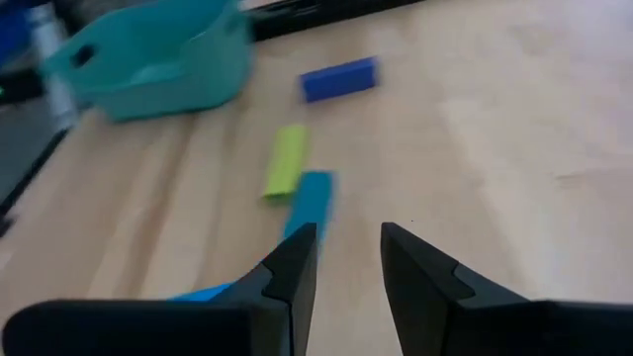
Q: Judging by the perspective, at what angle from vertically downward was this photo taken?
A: 44 deg
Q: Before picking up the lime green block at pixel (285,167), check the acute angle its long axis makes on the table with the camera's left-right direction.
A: 85 deg
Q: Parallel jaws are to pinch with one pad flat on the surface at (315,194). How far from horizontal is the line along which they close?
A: 86 deg
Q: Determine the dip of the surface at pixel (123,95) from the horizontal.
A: 85 deg
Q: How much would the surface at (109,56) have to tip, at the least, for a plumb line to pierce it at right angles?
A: 88 deg
